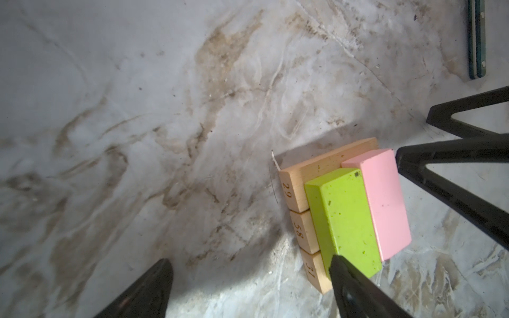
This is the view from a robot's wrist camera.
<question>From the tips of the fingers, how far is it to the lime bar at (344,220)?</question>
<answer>5.8 cm.</answer>
